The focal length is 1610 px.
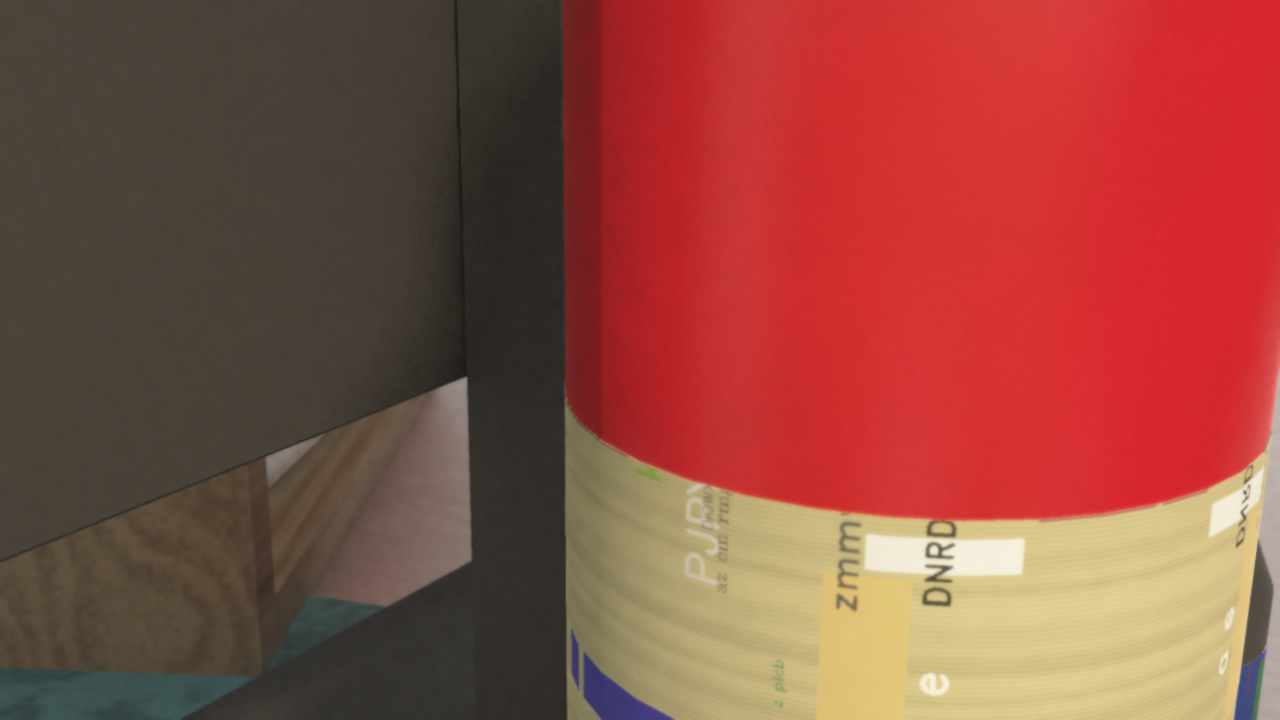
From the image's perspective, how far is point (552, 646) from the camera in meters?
0.35

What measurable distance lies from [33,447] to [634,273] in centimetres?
12.4

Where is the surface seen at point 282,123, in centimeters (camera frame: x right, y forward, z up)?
(-6.3, 28.6, 4.2)

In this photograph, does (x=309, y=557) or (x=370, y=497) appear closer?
(x=309, y=557)

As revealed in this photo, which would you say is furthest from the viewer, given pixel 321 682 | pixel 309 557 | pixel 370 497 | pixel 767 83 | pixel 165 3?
pixel 370 497

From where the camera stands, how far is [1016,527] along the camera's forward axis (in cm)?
16.6

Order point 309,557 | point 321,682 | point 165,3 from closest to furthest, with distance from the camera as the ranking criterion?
point 165,3 < point 321,682 < point 309,557

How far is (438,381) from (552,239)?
0.134ft

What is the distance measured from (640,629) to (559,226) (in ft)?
0.47

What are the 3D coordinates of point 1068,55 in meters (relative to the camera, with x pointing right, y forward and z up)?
(0.040, 0.152, 0.029)

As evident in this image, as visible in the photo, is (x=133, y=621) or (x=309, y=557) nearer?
(x=133, y=621)

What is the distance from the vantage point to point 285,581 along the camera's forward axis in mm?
474

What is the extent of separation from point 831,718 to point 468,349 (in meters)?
0.18

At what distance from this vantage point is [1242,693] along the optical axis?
31.9cm

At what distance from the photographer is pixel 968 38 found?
15.1 cm

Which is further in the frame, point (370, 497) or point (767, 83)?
point (370, 497)

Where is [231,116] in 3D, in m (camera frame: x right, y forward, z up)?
(-0.070, 0.275, 0.042)

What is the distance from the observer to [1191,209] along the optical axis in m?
0.16

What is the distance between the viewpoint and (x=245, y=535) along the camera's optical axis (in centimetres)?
43.9

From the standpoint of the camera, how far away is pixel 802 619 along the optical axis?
17.2cm

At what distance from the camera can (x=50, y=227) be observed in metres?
0.25

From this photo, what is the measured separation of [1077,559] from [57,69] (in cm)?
16.8

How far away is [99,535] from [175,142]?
0.679ft
